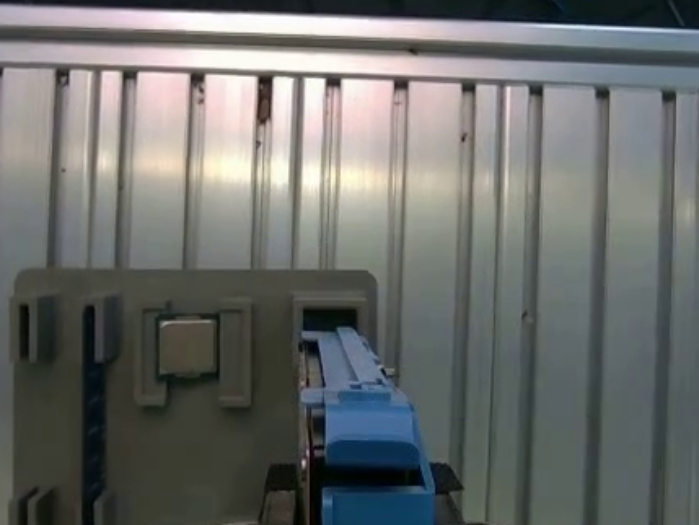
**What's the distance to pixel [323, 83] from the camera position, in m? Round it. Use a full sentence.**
The z-distance from the camera to pixel [323, 83] is 0.38 m.

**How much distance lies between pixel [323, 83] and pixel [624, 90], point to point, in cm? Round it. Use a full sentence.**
The vector from pixel [323, 83] to pixel [624, 90] has a length of 18 cm.

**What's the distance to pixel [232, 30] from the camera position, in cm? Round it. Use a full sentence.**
In camera coordinates, pixel [232, 30] has a depth of 37 cm.

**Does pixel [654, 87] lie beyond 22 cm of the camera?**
yes

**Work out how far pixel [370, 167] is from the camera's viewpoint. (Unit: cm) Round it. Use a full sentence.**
The distance from the camera to pixel [370, 167] is 38 cm.

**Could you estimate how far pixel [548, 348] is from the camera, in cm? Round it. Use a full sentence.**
The estimated depth of pixel [548, 348] from the camera is 39 cm.

